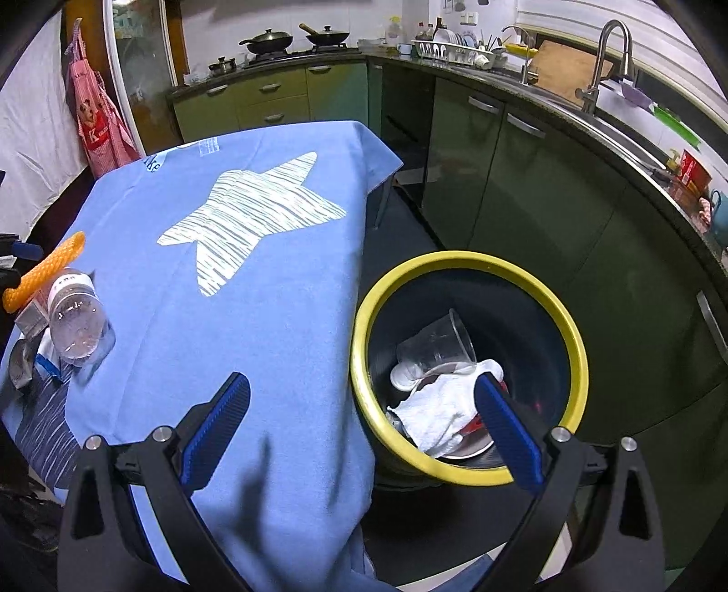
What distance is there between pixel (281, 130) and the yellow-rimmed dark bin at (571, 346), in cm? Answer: I get 50.7 centimetres.
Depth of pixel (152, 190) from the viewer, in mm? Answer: Somewhere near 341 millimetres.
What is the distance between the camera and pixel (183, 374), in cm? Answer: 16.3 centimetres.
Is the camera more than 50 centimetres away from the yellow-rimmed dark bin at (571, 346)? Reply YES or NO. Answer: NO
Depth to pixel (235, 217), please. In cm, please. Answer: Roughly 26.7 centimetres from the viewpoint.
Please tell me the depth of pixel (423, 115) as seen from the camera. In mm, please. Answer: Its depth is about 1024 millimetres.
